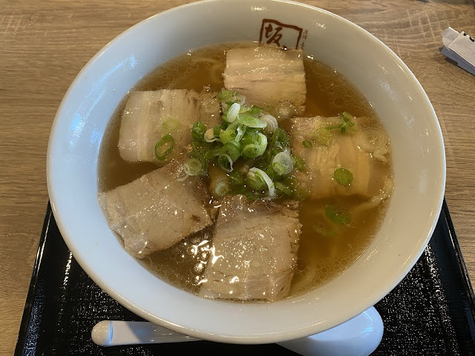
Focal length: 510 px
Query: Can the hand, opened 100 mm, get around the scallion garnish pile seen at 245,152? Answer yes or no.
Result: Yes
Query: I want to know how far the chopped green onion seen at 251,121 is from the camera.
Result: The depth is 280 mm.
Query: Tell me how wide the clear ramen broth seen at 198,245 is.
Result: I'd estimate 161 mm.
Query: Check whether the width of the pork belly slice with fat layer seen at 156,210 is under 70 mm. Answer yes or no.
Result: Yes
